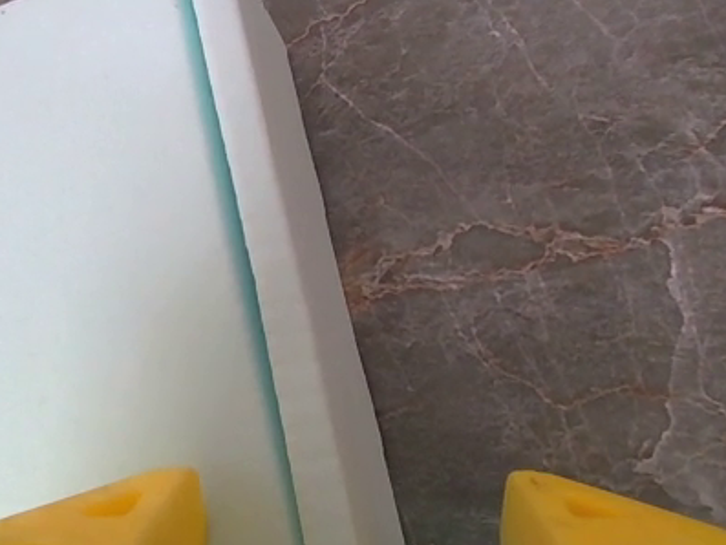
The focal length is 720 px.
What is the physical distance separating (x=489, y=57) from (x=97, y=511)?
0.102 m

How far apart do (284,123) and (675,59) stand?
71mm

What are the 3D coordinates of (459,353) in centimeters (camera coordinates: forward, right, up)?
(13.0, 1.7, -1.5)

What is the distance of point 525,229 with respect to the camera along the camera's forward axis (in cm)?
13.0

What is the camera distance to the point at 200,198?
9.9cm

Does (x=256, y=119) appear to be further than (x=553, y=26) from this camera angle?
No

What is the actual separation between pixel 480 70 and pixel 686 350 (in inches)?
2.45

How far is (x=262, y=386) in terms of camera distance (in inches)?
3.75

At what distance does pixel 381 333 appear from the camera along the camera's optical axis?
0.439ft

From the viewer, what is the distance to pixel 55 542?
0.073m

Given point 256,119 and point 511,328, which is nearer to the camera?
point 256,119

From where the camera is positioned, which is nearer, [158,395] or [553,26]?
[158,395]

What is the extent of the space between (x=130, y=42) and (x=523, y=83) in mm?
71

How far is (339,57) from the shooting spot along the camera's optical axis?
142 mm

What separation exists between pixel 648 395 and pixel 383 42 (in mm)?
82

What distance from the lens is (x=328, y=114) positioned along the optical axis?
0.141 metres

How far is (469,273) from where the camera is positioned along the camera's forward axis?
131mm

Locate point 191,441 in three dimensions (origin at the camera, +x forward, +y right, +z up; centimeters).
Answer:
(9.7, -2.3, -2.3)

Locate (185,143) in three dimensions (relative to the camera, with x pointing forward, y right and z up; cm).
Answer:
(10.0, -2.5, 1.8)

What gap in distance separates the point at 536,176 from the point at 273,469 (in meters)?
0.071

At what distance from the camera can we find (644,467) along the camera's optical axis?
0.399 feet
